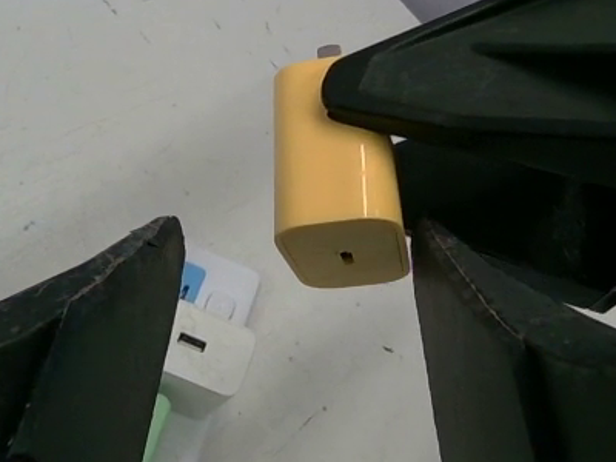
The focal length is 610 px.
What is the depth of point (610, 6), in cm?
13.2
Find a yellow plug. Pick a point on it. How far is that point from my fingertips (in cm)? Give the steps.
Where the fingertips would meet: at (294, 232), depth ≈ 14.9 cm
Yellow plug: at (336, 205), depth ≈ 12.5 cm
Ahead = object depth - fingertip depth = 12.5 - 14.9 = -2.4 cm
Right of the fingertips ≈ 0.9 cm
Down from the fingertips ≈ -0.8 cm
Straight-line distance = sqrt(ahead^2 + right^2 + down^2) = sqrt((-2.4)^2 + 0.9^2 + (-0.8)^2) = 2.7 cm
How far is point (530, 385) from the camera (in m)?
0.060
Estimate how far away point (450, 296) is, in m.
0.098
